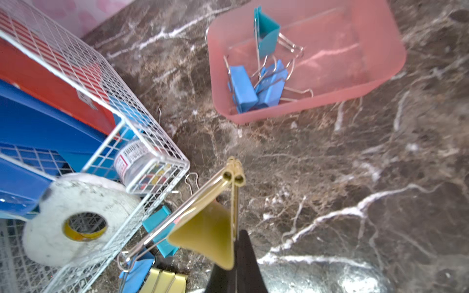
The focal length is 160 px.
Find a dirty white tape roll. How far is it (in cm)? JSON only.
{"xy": [79, 192], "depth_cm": 17.5}
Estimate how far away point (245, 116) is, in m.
0.187
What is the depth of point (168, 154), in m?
0.196
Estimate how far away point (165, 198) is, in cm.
23.4
